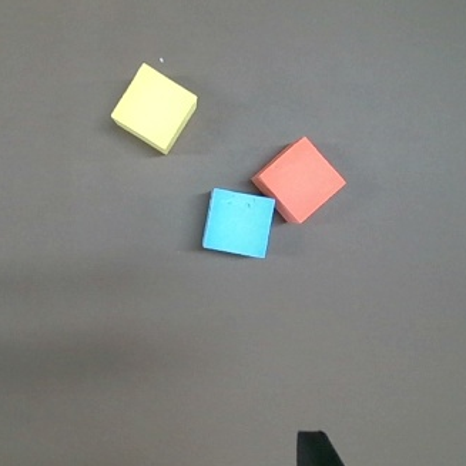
### Say the move that gets the fingers lined up with the light blue block at column 240, row 218.
8.1cm to the right, 3.8cm up

### In the image, to point at the yellow cube at column 154, row 110, up or down for the end effector?
Up

### How far in the gripper's pointing direction does the light blue block at column 240, row 218 lie beyond the fingertips?
37.8cm

### Tell me the along-axis distance from the gripper's tips to the yellow cube at column 154, row 110.
38.3cm

